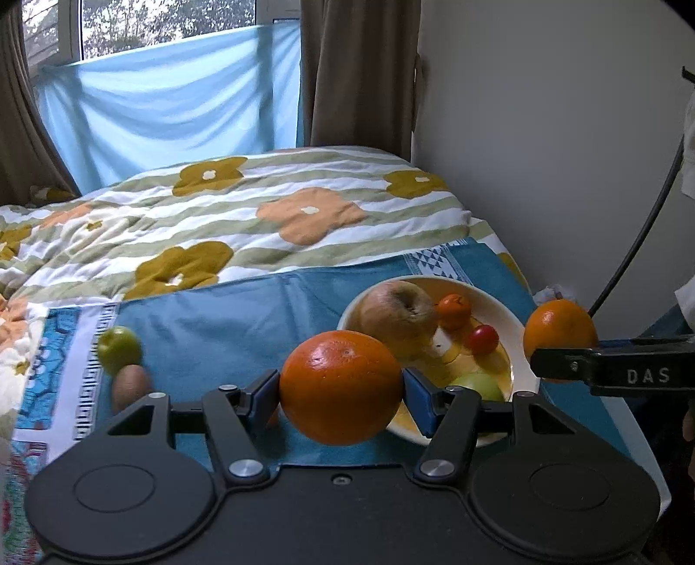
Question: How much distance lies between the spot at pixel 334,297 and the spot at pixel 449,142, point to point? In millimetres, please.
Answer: 1097 millimetres

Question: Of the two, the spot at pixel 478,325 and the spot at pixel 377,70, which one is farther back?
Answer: The spot at pixel 377,70

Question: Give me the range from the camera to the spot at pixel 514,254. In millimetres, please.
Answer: 988 millimetres

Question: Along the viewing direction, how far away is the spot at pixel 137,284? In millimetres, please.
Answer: 673 millimetres

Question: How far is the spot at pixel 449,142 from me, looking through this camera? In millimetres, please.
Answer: 1151 millimetres

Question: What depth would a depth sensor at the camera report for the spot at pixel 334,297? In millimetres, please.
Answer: 381 millimetres

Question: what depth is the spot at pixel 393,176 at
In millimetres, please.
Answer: 1089 millimetres

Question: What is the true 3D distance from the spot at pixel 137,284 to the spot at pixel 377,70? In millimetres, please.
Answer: 1304 millimetres

